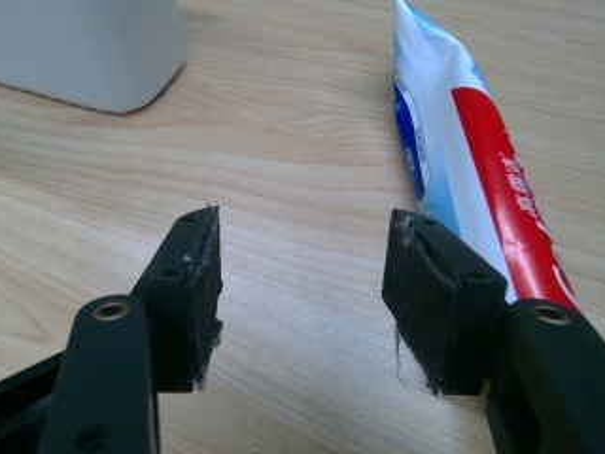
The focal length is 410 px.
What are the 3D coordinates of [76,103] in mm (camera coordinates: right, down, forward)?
(-124, -68, 215)

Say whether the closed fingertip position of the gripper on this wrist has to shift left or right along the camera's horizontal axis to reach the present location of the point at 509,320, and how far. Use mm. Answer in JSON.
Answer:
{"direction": "right", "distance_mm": 35}

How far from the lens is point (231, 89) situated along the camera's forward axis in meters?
0.236

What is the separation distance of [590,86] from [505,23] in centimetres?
7.5

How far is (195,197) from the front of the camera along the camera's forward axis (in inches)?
7.43

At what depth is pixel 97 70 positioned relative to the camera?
192 millimetres

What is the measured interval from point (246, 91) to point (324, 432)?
0.592ft

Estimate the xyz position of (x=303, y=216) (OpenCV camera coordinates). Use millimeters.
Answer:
(0, -5, 186)

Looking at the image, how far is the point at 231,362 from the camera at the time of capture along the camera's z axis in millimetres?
147

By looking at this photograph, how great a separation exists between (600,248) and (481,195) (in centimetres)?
7.5

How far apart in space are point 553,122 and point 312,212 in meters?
0.147

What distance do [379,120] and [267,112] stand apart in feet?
0.199

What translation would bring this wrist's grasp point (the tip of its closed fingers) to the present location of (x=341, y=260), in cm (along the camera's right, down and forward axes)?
(1.6, 0.7, 6.1)

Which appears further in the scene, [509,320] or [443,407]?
[443,407]

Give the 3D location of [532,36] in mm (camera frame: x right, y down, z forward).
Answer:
(151, -126, 284)

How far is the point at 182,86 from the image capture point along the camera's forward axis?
235mm

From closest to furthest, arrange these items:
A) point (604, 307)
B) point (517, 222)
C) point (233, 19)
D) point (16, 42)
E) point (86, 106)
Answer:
1. point (517, 222)
2. point (604, 307)
3. point (16, 42)
4. point (86, 106)
5. point (233, 19)

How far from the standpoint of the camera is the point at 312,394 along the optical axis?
0.468ft

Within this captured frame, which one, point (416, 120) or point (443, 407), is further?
point (416, 120)

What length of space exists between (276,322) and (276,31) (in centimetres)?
20.5

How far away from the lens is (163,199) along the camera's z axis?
0.187 meters

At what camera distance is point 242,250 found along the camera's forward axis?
17.4 cm

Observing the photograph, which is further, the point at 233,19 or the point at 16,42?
the point at 233,19

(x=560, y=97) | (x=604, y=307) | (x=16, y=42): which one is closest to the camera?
(x=604, y=307)

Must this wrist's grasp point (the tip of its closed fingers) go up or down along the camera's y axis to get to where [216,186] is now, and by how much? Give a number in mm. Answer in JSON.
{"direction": "up", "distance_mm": 26}

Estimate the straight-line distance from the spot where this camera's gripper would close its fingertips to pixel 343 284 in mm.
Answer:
59

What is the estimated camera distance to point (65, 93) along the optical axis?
0.695ft
